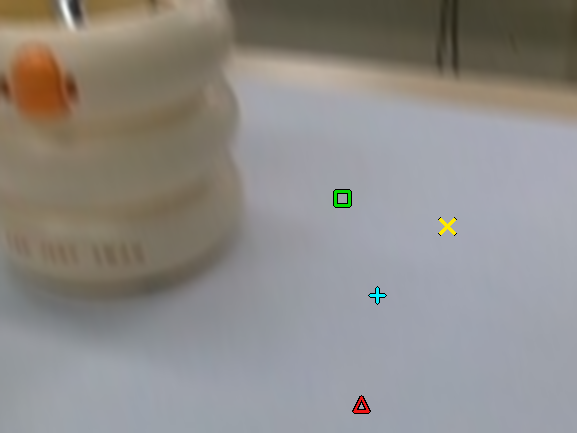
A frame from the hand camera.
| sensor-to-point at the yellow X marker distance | 345 mm. |
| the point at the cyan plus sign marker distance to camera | 305 mm. |
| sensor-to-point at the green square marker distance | 371 mm. |
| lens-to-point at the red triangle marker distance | 253 mm. |
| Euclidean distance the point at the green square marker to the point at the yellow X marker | 49 mm. |
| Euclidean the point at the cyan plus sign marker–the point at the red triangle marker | 60 mm. |
